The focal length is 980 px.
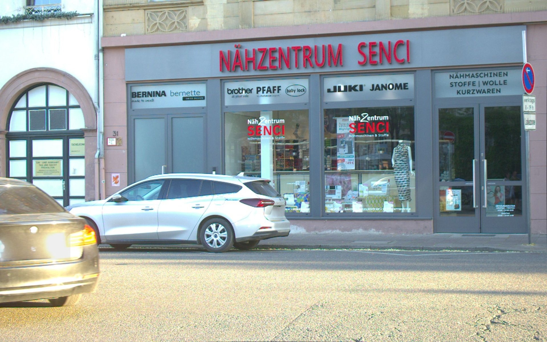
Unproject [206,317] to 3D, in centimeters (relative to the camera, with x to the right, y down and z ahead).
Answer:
(-64, 146, 955)

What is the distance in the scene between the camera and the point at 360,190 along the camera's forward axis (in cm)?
2290

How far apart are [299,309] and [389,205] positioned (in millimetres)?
12655

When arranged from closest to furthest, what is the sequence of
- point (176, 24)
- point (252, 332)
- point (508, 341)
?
point (508, 341) → point (252, 332) → point (176, 24)

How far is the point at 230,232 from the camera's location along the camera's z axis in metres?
17.8

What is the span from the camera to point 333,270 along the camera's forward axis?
13868 millimetres

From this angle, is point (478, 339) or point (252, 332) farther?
point (252, 332)

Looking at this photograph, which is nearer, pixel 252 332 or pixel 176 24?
pixel 252 332

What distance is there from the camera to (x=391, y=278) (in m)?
12.6

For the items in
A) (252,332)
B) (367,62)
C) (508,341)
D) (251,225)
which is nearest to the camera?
(508,341)

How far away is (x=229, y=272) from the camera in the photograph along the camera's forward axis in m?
13.7

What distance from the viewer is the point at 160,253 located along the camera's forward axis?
18.1m

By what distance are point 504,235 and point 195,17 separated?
28.3 feet

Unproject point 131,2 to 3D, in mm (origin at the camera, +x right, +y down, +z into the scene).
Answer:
(-3349, -3926, 23385)

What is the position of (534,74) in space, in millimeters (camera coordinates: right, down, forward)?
(4899, -1716, 18173)

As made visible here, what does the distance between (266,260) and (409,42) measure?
7245 mm

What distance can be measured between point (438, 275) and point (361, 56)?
30.9 ft

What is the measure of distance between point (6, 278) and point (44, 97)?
53.1 ft

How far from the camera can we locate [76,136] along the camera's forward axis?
24053 mm

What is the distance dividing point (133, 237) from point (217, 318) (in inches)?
356

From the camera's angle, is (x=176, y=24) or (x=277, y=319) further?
(x=176, y=24)

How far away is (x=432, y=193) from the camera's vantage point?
21.0 m

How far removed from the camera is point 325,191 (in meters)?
21.8
